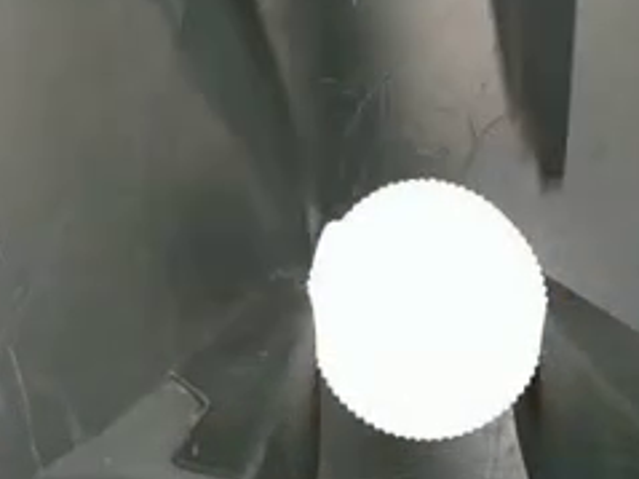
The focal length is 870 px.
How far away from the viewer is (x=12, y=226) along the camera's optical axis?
10.19 inches

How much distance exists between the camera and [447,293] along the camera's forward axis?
0.095 metres

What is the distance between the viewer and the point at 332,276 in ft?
0.317

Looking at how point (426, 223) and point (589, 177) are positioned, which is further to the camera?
point (589, 177)

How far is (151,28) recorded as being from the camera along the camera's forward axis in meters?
0.271

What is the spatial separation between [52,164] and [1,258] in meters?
0.031

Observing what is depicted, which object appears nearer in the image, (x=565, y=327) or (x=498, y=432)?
(x=565, y=327)

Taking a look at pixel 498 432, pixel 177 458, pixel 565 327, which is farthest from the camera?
pixel 498 432

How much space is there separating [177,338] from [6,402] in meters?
0.050

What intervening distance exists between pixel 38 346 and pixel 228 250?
0.194 ft

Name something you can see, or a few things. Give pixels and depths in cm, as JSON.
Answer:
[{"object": "smooth matt white plastic cap", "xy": [429, 309], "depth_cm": 9.5}]

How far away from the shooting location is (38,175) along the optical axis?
10.31 inches

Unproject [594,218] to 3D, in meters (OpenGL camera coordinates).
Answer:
(0.077, 0.006, -0.241)

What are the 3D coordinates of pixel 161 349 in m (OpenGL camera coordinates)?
(-0.043, -0.030, -0.244)

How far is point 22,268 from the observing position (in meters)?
0.255

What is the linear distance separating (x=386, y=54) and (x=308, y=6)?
0.030 meters

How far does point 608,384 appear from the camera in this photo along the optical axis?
0.250 feet

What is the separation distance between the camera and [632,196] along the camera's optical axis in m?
0.242
